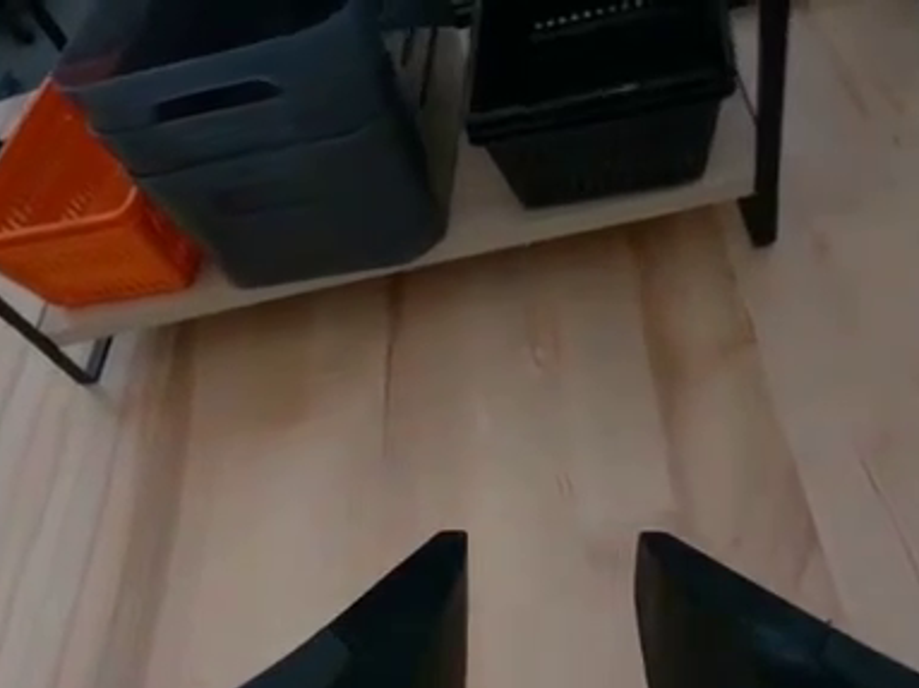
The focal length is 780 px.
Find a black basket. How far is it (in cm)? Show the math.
Pixel: (596, 104)
Endpoints: (471, 103), (721, 103)
Span in the image = 721 − 471 = 250 px
True span ≈ 10.6 cm
Depth = focal length × true span / span in the image = 780 × 10.6 / 250 = 33.1 cm
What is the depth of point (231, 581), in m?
0.370
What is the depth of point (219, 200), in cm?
34.7
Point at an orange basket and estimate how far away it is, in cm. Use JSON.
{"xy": [58, 226], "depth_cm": 37.5}
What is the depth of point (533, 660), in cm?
31.2
